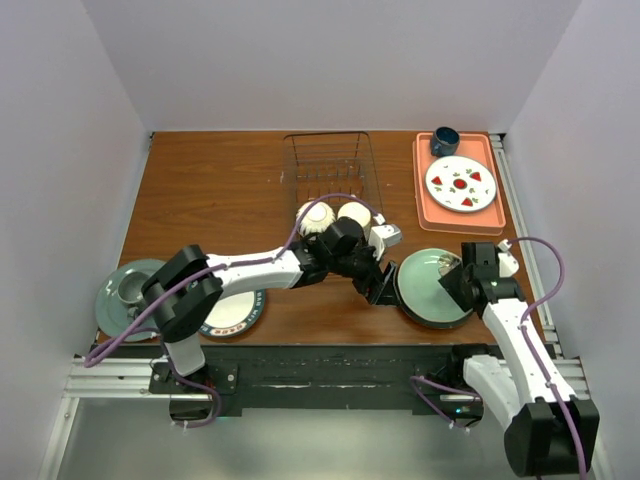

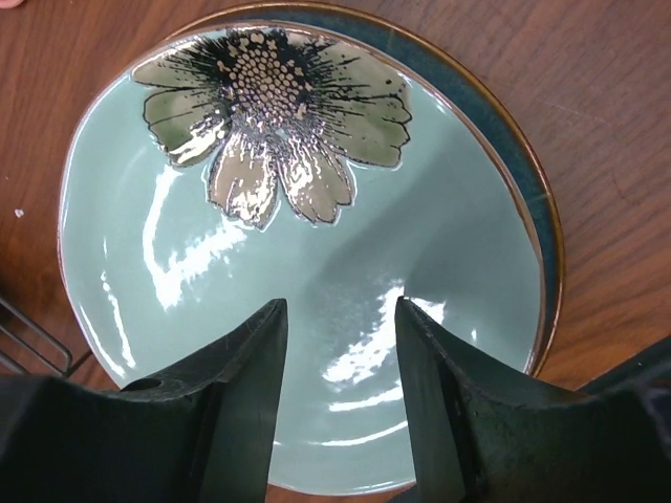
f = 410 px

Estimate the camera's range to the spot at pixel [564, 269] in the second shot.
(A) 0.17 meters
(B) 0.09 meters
A
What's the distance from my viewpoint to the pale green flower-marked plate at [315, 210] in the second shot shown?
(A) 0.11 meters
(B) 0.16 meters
B
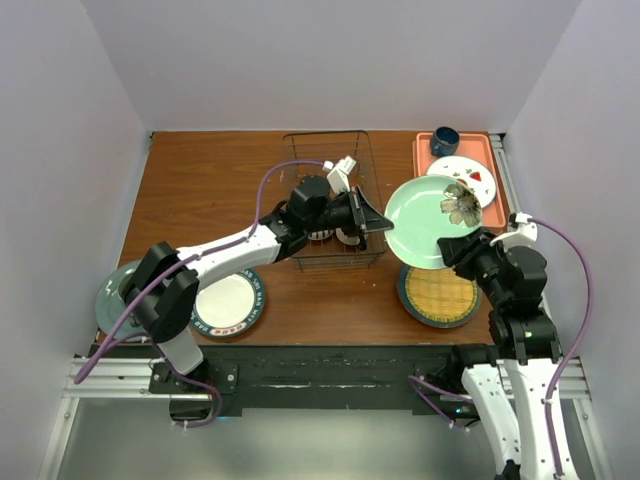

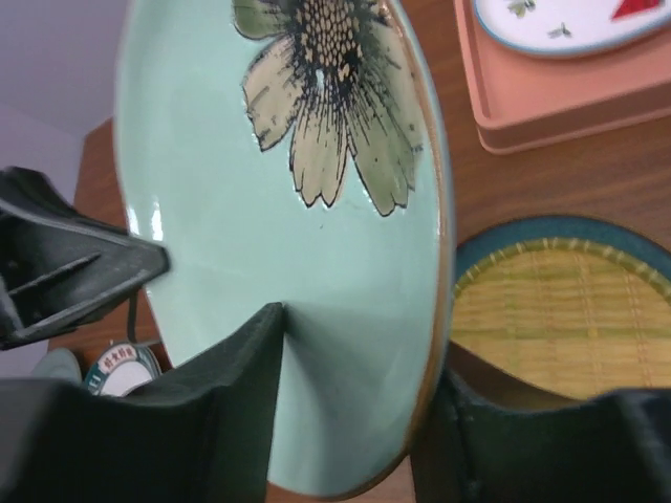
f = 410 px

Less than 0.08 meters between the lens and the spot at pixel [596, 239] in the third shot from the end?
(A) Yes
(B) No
B
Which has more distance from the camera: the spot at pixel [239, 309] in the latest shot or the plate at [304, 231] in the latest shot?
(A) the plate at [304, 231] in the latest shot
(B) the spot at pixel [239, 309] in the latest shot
B
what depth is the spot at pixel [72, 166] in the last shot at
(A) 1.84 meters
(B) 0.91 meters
B
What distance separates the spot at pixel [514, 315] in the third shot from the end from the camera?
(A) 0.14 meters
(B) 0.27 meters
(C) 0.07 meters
A
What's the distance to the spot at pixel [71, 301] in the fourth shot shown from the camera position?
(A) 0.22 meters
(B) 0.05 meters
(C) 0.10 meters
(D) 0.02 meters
A
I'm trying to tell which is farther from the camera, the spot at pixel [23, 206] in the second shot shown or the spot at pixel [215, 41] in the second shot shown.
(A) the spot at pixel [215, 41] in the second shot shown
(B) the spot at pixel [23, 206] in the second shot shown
B
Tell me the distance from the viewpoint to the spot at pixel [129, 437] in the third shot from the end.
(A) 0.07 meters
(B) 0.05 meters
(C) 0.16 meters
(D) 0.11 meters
B
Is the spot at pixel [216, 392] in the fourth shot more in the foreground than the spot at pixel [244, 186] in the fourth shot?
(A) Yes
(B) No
A
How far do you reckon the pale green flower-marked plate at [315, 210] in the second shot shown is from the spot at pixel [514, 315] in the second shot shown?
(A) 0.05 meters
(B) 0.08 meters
B
